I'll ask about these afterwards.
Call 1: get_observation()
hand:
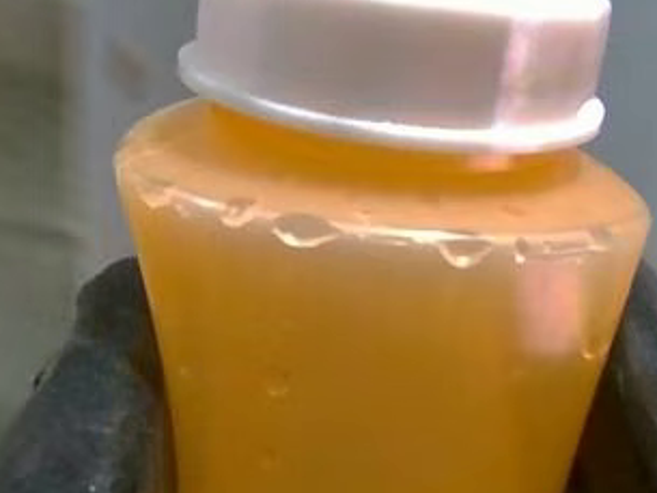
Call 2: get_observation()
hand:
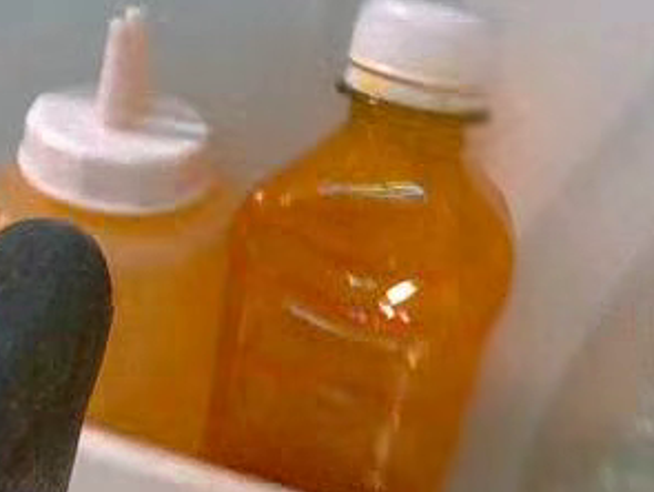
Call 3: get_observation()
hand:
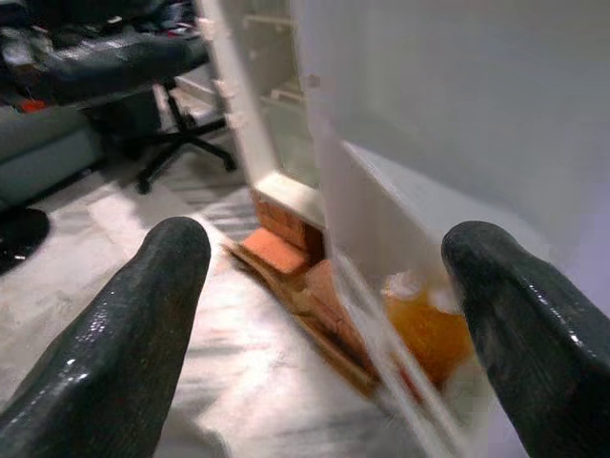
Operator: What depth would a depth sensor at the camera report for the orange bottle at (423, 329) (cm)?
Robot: 44.6 centimeters
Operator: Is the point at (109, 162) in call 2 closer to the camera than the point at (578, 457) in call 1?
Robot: no
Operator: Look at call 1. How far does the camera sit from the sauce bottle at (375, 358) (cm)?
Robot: 6.4 centimeters
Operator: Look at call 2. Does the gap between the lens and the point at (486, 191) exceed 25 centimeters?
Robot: no
